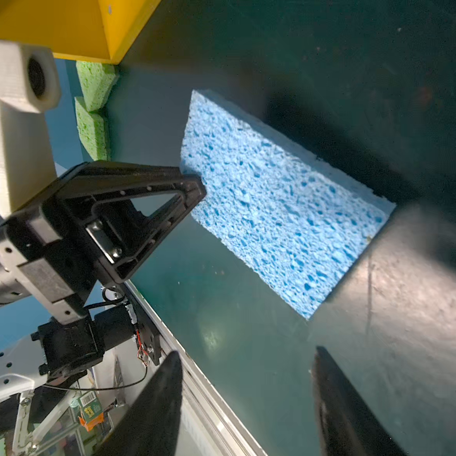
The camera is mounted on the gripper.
To separate the green sponge at pixel 98,75 from the gripper, is it good advice to move the green sponge at pixel 98,75 toward the camera image's right?
A: yes
B: no
B: no
Which way would a fan aimed from the light blue sponge at pixel 297,218 at the green sponge at pixel 98,75 push the air, left or right as seen by the camera?
A: right
B: left
B: left
For the longest reach from an image edge to the light blue sponge at pixel 297,218, should the arm enter from the right or left edge?
A: right
B: left
B: left
